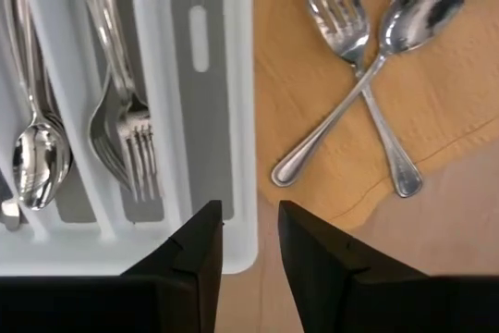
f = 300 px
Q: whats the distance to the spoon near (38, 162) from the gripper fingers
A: about 176 mm
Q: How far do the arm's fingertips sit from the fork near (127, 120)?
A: about 132 mm
